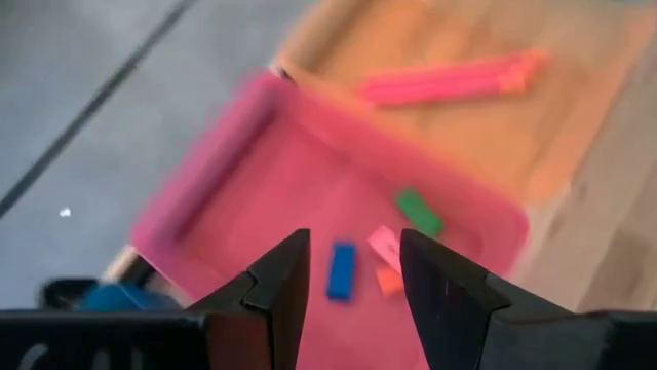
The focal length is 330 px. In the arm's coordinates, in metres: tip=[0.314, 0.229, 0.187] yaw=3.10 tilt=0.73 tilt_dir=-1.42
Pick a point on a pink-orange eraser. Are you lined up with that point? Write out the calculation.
Pink-orange eraser: at (391, 282)
Where the gripper would land if lowered straight down: (381, 288)
Gap right in the image ≈ 0.009 m
Gap up in the image ≈ 0.005 m
Image right, in the arm's axes = (cos(yaw), sin(yaw)) = (cos(3.10), sin(3.10)) = (-0.999, 0.042)
Image up, in the arm's axes = (-sin(yaw), cos(yaw)) = (-0.042, -0.999)
Move = gap right · image right + gap up · image up = 0.009 · (-0.999, 0.042) + 0.005 · (-0.042, -0.999) = (-0.009, -0.005) m
Goal = tip + move = (0.314, 0.229) + (-0.009, -0.005) = (0.305, 0.224) m
Length of the move = √((-0.009)² + (-0.005)²) = 0.010 m
Lined up (within 0.02 m)? 0.010 < 0.02, so yes
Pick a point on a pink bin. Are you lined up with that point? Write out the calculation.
Pink bin: at (293, 168)
Where the gripper would land if lowered straight down: (381, 288)
Gap right in the image ≈ -0.081 m
Gap up in the image ≈ 0.117 m
Image right, in the arm's axes = (cos(yaw), sin(yaw)) = (cos(3.10), sin(3.10)) = (-0.999, 0.042)
Image up, in the arm's axes = (-sin(yaw), cos(yaw)) = (-0.042, -0.999)
Move = gap right · image right + gap up · image up = -0.081 · (-0.999, 0.042) + 0.117 · (-0.042, -0.999) = (0.076, -0.120) m
Goal = tip + move = (0.314, 0.229) + (0.076, -0.120) = (0.390, 0.109) m
Length of the move = √(0.076² + (-0.120)²) = 0.142 m
Lined up (within 0.02 m)? 0.142 ≥ 0.02, so no
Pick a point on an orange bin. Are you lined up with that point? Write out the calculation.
Orange bin: at (514, 139)
Where the gripper would land if lowered straight down: (381, 288)
Gap right in the image ≈ 0.130 m
Gap up in the image ≈ 0.131 m
Image right, in the arm's axes = (cos(yaw), sin(yaw)) = (cos(3.10), sin(3.10)) = (-0.999, 0.042)
Image up, in the arm's axes = (-sin(yaw), cos(yaw)) = (-0.042, -0.999)
Move = gap right · image right + gap up · image up = 0.130 · (-0.999, 0.042) + 0.131 · (-0.042, -0.999) = (-0.135, -0.125) m
Goal = tip + move = (0.314, 0.229) + (-0.135, -0.125) = (0.179, 0.104) m
Length of the move = √((-0.135)² + (-0.125)²) = 0.184 m
Lined up (within 0.02 m)? 0.184 ≥ 0.02, so no
